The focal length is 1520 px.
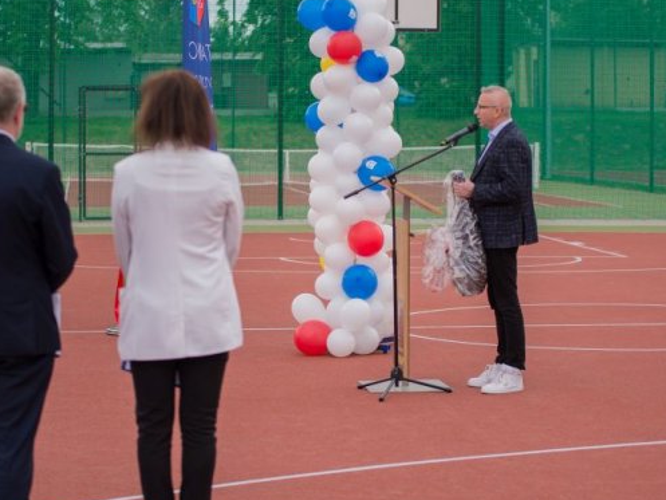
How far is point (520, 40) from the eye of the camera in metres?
26.1

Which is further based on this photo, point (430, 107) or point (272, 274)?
point (430, 107)

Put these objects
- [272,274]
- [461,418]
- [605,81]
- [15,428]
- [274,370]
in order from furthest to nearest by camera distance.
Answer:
[605,81], [272,274], [274,370], [461,418], [15,428]

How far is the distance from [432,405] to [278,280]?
22.8 ft

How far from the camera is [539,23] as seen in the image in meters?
27.1

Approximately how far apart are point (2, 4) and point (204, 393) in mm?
19239

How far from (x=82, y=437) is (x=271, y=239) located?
12794mm

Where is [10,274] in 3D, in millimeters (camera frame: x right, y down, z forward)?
(-1063, 79, 4976)

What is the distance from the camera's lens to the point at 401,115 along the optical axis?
25341 millimetres

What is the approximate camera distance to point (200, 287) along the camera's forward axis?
5.27 meters

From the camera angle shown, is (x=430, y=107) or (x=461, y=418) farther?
(x=430, y=107)

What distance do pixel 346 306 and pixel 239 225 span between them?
512 centimetres

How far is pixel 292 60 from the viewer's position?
23.3m

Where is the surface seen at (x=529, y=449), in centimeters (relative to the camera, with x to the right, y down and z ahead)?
(98, 100, 759)

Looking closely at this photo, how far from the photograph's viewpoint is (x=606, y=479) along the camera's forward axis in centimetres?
694

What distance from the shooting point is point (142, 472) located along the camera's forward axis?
18.0 ft

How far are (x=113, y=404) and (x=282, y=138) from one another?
14797mm

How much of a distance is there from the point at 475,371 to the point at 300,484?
11.1 ft

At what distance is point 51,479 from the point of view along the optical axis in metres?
6.96

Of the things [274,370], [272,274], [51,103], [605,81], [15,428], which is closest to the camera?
[15,428]

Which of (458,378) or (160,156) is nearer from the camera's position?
(160,156)

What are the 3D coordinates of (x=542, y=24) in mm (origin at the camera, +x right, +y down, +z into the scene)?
(3752, -4041, 27217)

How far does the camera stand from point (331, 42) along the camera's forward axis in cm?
1064
